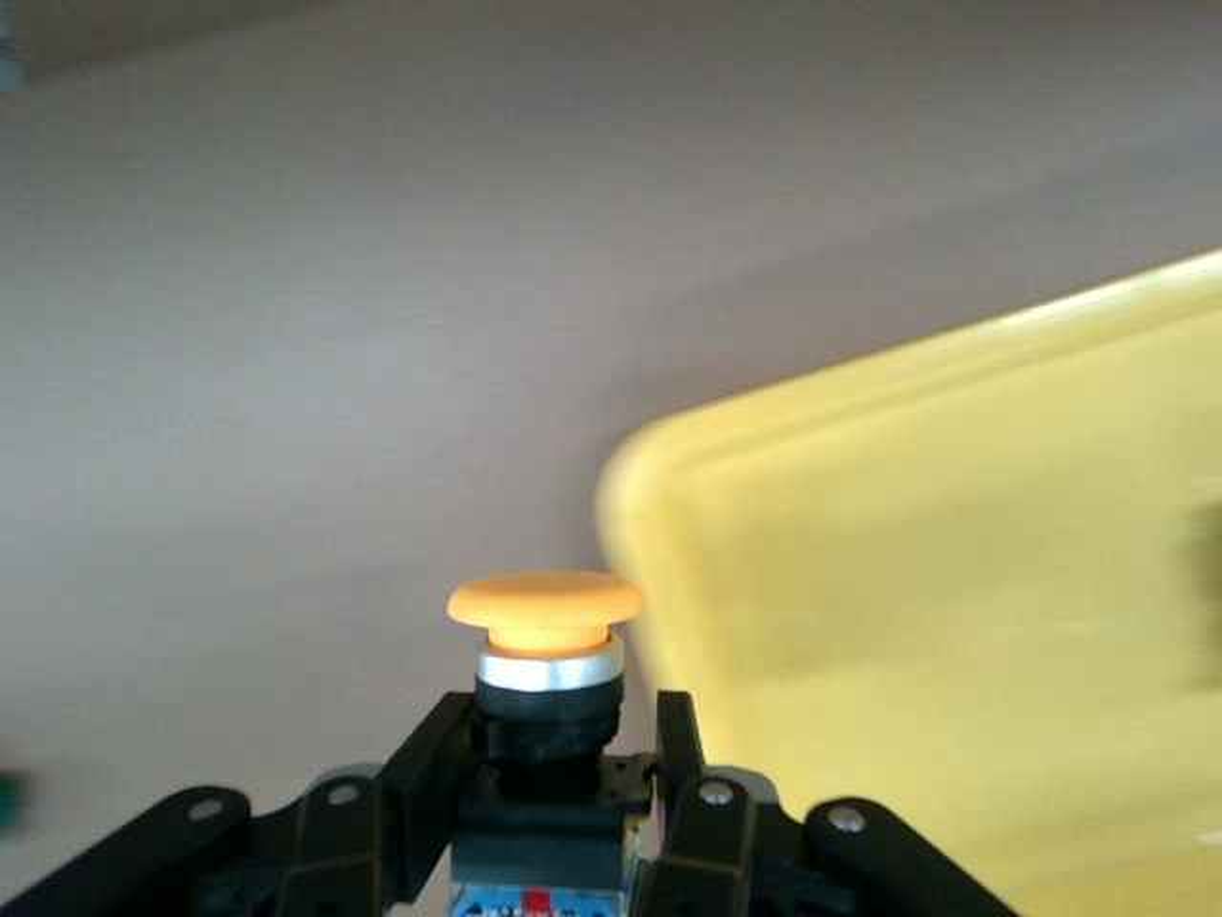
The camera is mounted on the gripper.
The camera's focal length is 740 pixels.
1. If this photo were printed and then turned round through a full circle, which side would the yellow tray at <927, 562> be on, left or right?
Options: left | right
right
2. To centre the yellow tray at <927, 562> in a zoomed-in view, which direction should the image itself be dragged, left or right?
Options: right | left
left
